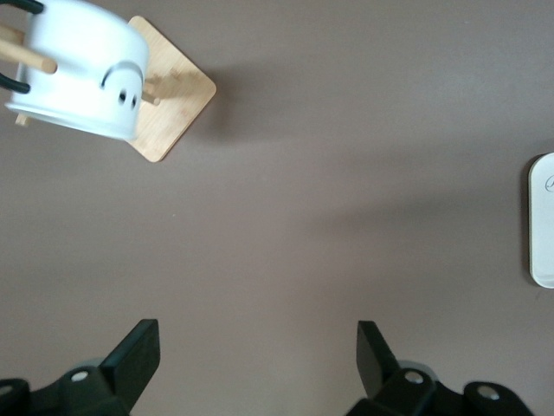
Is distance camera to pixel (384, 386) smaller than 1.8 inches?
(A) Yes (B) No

B

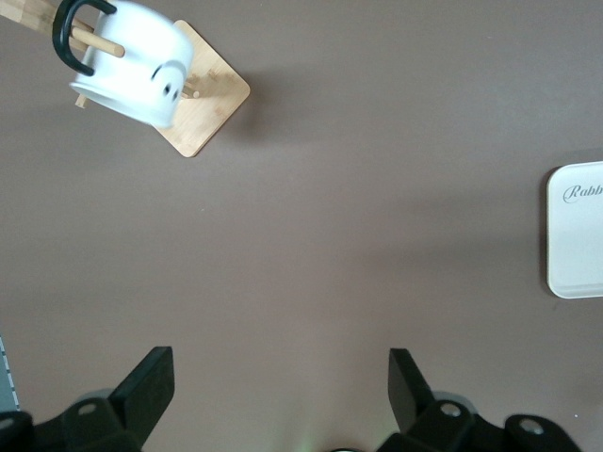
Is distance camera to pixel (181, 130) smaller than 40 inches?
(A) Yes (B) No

A

